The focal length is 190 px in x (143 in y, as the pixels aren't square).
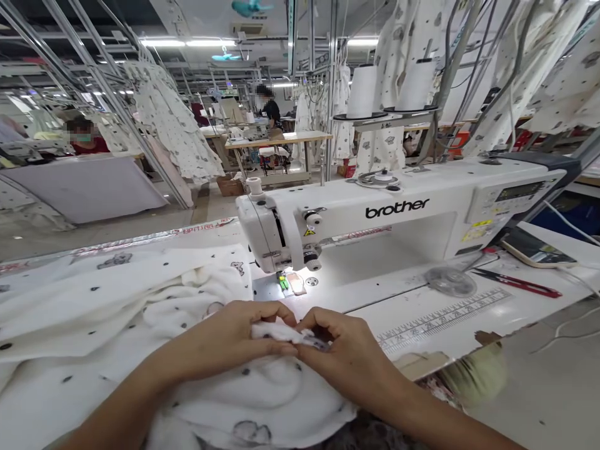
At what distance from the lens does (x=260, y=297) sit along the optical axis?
1.094 feet

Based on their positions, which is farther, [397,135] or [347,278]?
[397,135]

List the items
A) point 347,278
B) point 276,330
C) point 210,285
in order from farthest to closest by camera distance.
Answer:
1. point 347,278
2. point 210,285
3. point 276,330

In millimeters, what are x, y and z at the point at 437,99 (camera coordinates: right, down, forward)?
(321, -388, 456)

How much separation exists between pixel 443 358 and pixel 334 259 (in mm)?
224

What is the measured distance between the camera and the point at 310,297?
12.72 inches

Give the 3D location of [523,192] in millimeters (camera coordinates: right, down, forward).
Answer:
(329, -63, 289)

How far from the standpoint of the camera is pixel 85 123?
196.2 centimetres

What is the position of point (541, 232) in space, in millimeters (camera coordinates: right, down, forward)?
(549, 23, 448)

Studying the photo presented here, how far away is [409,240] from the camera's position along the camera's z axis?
430mm

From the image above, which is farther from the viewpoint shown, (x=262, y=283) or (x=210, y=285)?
(x=262, y=283)

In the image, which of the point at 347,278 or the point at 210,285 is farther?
the point at 347,278

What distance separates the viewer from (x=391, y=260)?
38.4 cm

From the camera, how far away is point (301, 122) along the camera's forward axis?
2.412 meters

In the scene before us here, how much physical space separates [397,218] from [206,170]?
230.0 cm

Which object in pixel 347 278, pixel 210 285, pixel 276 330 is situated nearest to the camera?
pixel 276 330

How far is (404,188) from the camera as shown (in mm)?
233

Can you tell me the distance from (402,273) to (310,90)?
9.254ft

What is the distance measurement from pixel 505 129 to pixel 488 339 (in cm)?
189.9

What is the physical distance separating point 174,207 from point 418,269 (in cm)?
260.8

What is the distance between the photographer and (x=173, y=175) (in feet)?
6.822

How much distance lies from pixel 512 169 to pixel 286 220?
1.142ft

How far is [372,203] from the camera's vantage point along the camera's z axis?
0.225m
